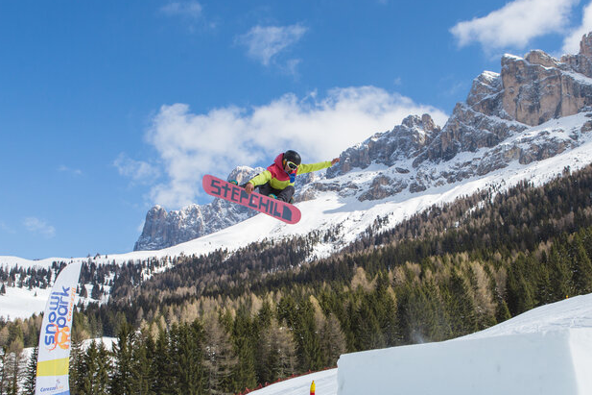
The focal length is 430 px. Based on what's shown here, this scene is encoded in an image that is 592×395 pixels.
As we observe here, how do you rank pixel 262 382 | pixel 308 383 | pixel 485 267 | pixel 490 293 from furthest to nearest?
1. pixel 485 267
2. pixel 490 293
3. pixel 262 382
4. pixel 308 383

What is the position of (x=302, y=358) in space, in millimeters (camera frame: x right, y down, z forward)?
(643, 15156, 40174)

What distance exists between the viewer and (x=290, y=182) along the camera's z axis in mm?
13537

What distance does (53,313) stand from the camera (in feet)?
60.8

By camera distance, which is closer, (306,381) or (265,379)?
(306,381)

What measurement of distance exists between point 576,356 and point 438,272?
57057 mm

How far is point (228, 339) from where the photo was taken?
37902 millimetres

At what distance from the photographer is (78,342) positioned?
47934mm

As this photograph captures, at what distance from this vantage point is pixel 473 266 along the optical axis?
52864 millimetres

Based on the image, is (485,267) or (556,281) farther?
(485,267)

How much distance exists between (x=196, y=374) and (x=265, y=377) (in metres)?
7.49

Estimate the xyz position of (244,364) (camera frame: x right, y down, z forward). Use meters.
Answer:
(-4.50, 14.52, 37.29)

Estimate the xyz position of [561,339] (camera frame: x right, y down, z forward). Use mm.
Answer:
(4045, 2158, 6390)

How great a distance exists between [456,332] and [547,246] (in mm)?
29172

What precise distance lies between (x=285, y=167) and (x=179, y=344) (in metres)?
30.1

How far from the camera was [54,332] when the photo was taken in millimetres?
18158

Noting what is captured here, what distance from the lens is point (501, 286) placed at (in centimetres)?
5154

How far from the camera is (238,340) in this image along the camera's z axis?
127ft

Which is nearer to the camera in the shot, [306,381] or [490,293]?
[306,381]

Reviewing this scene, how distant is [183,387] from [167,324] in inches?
1824

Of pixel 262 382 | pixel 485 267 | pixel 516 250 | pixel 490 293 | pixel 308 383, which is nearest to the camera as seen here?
pixel 308 383

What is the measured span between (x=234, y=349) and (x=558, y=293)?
1376 inches

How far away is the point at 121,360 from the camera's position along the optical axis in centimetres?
3709
